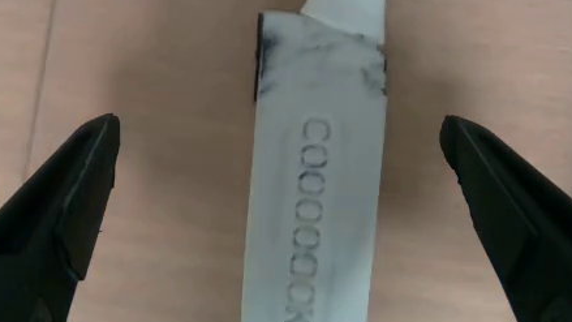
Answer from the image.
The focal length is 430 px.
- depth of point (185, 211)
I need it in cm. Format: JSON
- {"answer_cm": 15.8}
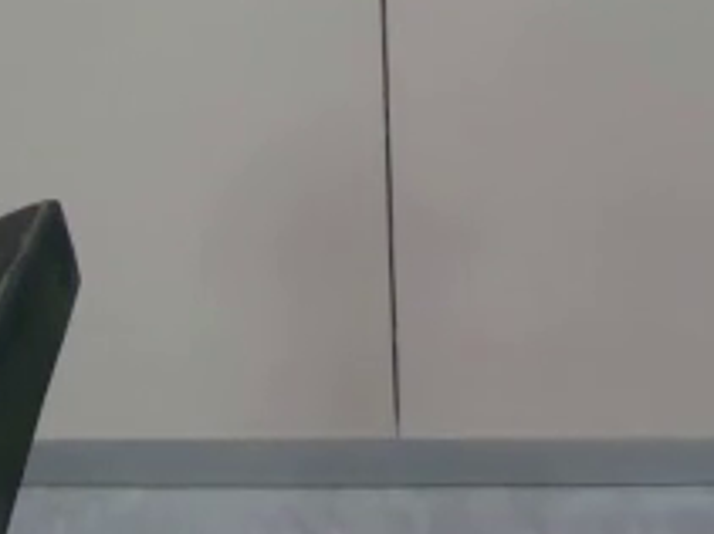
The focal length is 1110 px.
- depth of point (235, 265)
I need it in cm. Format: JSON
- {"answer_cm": 81.3}
